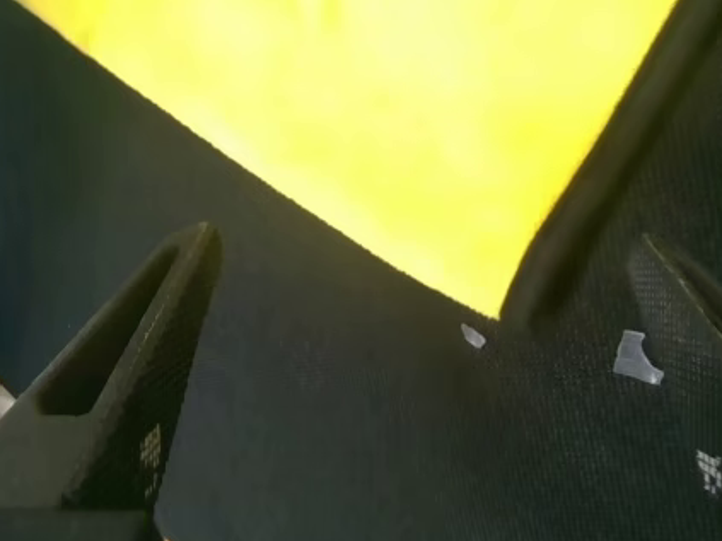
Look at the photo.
What's the depth to the spot at (693, 529), in inches?
Answer:
5.8
If I'm looking through this camera, how far away is the spot at (489, 132), in inches?
Answer:
6.0
8 inches: is the spot at (75, 144) farther than that from the camera?
Answer:
yes
At what distance from the camera does the spot at (453, 17) appear, in inches?
Answer:
6.0
Please compare the spot at (605, 350) and the spot at (74, 69) and say which is nearer to the camera.
Answer:
spot at (605, 350)
how about the spot at (644, 354), is it farther than 3 inches from the camera
Answer:
yes
